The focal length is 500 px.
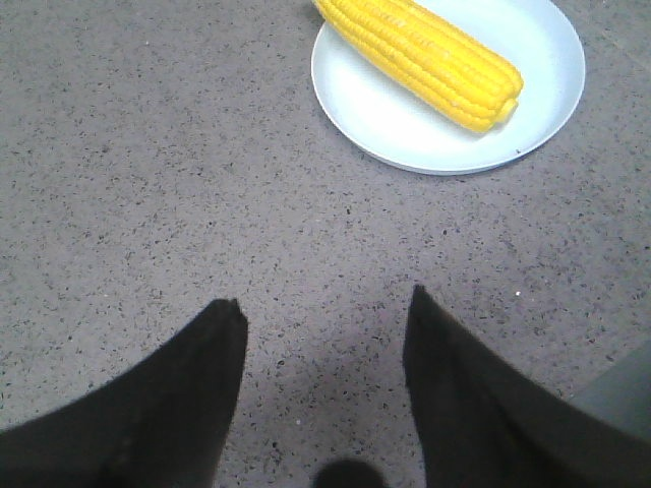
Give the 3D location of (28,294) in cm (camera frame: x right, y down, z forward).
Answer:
(-18.6, 4.6, 31.5)

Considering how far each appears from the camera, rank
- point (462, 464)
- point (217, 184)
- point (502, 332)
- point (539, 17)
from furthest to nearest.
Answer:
1. point (539, 17)
2. point (217, 184)
3. point (502, 332)
4. point (462, 464)

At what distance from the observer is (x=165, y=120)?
1.209 ft

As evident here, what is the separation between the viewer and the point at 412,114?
34.6cm

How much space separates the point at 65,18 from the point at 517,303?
0.422 meters

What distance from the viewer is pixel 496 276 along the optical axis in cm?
29.4

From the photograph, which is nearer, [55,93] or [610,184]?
[610,184]

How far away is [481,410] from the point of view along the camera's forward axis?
0.081 metres

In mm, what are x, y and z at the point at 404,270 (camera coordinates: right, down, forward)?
(47, 30, 300)

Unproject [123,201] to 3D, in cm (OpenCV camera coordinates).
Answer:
(-13.7, -1.3, 33.9)

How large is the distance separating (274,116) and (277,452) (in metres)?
0.221

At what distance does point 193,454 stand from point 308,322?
0.665 feet

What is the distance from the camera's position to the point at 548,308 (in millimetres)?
283

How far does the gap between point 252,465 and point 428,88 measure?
241 mm

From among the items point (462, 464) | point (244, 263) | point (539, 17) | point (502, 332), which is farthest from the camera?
point (539, 17)

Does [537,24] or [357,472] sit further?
[537,24]

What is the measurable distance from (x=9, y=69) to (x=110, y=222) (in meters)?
0.182

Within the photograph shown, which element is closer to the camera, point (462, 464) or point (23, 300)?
point (462, 464)

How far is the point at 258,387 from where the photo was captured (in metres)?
0.277

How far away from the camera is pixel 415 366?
0.388ft

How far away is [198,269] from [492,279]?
0.178 m

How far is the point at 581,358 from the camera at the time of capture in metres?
0.270

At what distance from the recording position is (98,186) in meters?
0.347
